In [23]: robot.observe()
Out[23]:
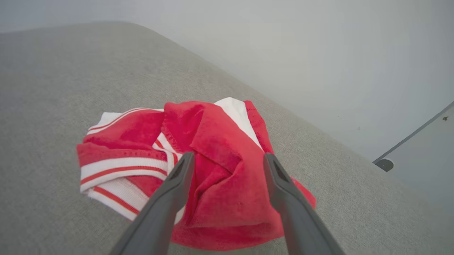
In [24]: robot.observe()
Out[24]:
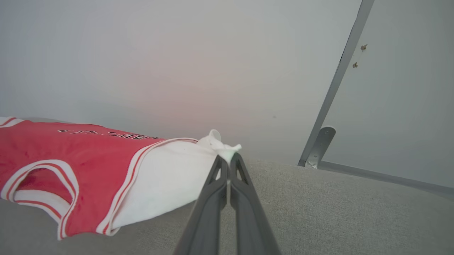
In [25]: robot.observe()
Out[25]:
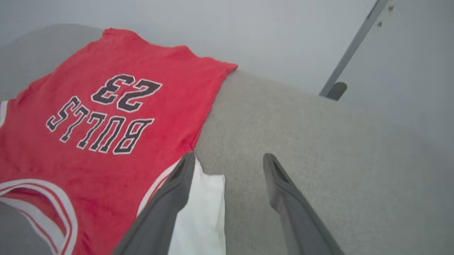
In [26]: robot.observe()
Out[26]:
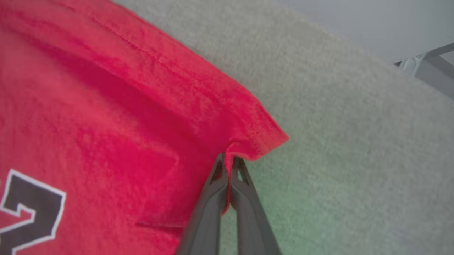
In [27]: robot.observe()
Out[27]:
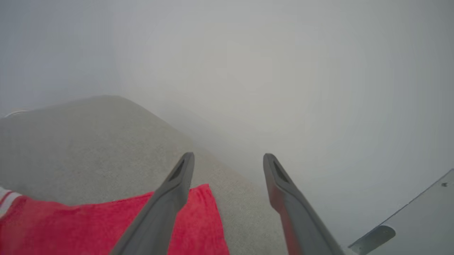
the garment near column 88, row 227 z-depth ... 8.8in
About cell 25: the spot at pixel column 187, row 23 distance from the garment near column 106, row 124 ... 18.5in
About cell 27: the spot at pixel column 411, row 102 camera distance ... 11.8in
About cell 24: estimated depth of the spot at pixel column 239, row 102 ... 17.6in
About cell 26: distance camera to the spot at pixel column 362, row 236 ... 4.4in
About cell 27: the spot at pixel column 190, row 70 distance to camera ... 23.0in
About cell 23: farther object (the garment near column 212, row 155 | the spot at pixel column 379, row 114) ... The spot at pixel column 379, row 114
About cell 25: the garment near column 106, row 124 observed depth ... 10.2in
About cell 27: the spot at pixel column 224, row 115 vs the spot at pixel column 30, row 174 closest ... The spot at pixel column 30, row 174
